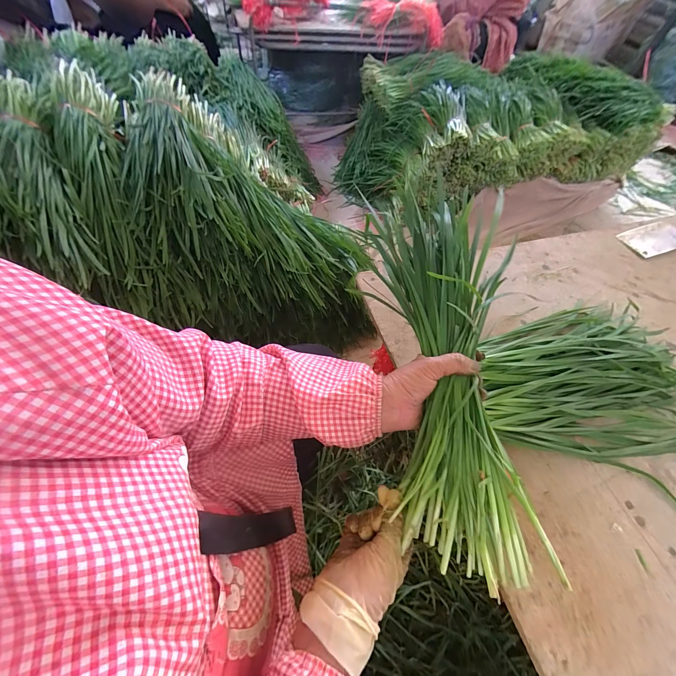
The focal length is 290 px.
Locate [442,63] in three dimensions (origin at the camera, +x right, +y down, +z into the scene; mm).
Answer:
(399, -1047, 1107)

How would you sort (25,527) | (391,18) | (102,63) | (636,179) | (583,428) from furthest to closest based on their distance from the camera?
(636,179)
(391,18)
(102,63)
(583,428)
(25,527)

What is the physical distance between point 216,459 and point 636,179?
2400mm

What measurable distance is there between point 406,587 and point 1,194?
866 millimetres

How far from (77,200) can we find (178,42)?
103.1 centimetres

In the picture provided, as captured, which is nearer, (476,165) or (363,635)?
(363,635)

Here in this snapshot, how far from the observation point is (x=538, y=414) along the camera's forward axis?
39.6 centimetres

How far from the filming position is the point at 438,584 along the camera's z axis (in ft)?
1.68

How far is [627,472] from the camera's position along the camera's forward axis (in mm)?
410

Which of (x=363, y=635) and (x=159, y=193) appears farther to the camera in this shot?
(x=159, y=193)

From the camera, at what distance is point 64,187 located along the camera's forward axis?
488mm

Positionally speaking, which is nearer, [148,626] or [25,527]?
[25,527]

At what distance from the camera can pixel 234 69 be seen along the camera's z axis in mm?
1117

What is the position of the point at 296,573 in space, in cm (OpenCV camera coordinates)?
(-6.2, 35.3, 43.4)

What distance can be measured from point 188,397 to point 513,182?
1.36 meters

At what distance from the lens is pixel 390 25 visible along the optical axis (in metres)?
1.16

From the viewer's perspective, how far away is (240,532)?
11.02 inches

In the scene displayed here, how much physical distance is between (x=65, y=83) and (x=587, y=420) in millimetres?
1053

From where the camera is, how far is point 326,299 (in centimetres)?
77.6

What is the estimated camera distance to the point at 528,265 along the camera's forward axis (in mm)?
626

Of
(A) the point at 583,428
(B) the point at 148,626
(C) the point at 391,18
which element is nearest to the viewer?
(B) the point at 148,626

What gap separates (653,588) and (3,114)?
116.4cm

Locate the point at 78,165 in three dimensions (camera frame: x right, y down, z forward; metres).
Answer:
(-0.453, -0.300, 0.506)
